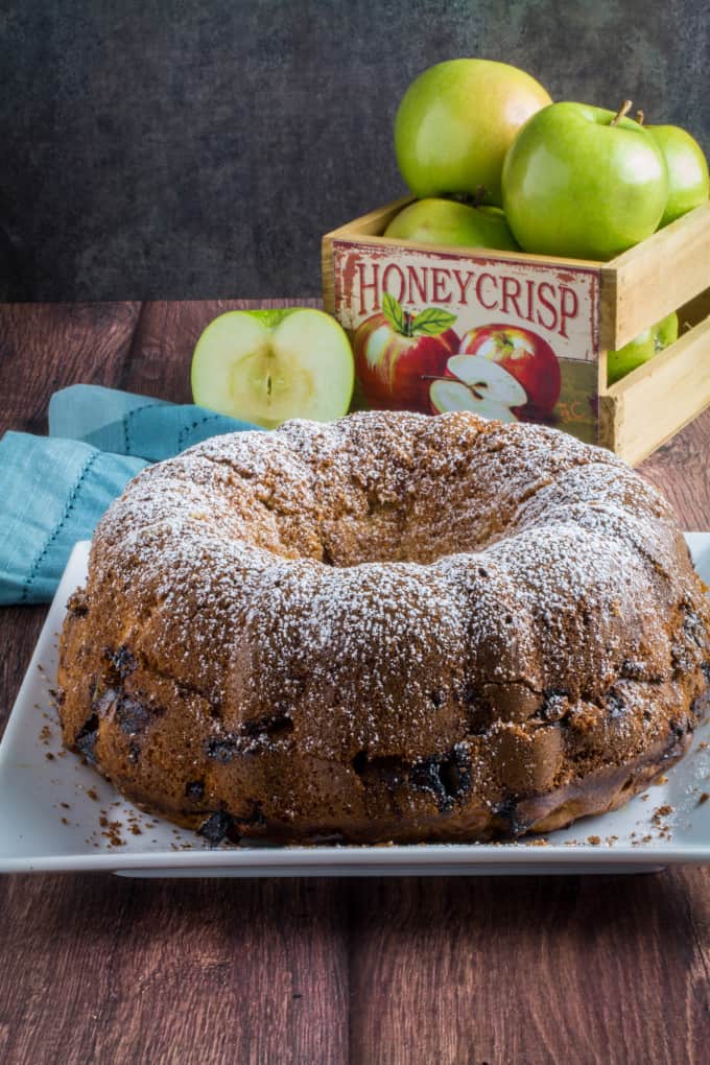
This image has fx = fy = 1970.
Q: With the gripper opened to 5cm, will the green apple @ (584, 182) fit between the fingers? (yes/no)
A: no
